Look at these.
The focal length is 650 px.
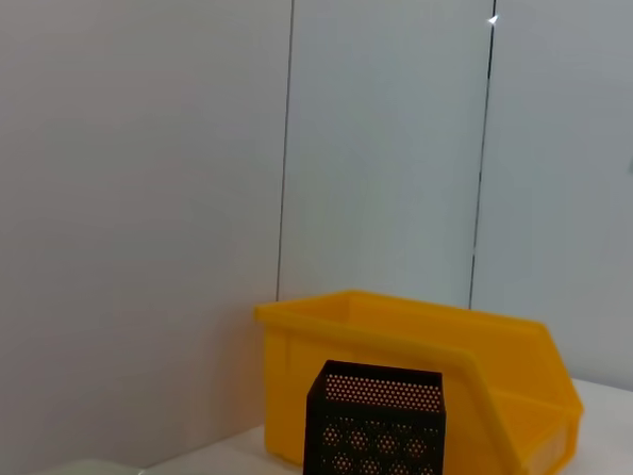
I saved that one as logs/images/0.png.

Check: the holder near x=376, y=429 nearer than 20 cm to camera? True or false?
False.
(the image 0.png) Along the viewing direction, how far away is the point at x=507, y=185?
86.3 cm or so.
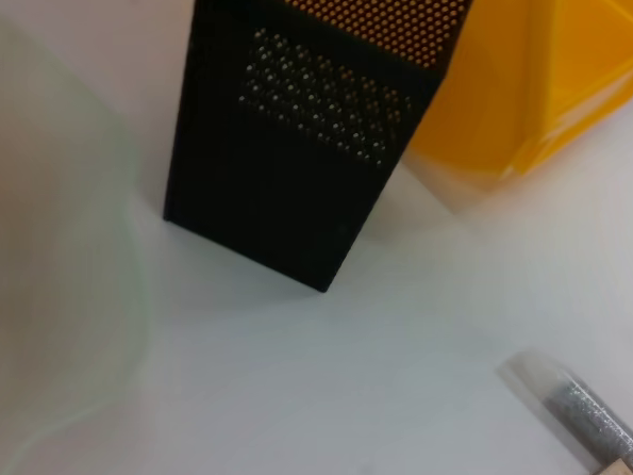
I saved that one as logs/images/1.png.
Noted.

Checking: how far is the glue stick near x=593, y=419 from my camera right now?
Somewhere near 24.6 cm.
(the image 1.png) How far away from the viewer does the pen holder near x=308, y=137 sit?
Approximately 20.0 cm.
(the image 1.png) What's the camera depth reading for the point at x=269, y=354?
I'd estimate 23.4 cm.
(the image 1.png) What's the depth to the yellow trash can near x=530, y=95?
It's roughly 24.5 cm from the lens.
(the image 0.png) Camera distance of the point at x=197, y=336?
50.4 cm from the camera.
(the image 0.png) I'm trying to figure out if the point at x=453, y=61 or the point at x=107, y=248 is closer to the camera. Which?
Closer: the point at x=107, y=248
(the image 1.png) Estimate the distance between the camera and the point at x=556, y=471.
23.9 cm from the camera.
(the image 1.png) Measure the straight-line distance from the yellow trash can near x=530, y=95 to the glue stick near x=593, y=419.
Just about 12.4 cm.
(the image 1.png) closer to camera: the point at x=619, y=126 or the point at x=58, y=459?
Pretty sure it's the point at x=58, y=459.
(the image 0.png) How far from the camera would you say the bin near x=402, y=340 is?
The camera is 42.8 cm from the bin near x=402, y=340.
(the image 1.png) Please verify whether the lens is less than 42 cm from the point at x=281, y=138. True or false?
True.
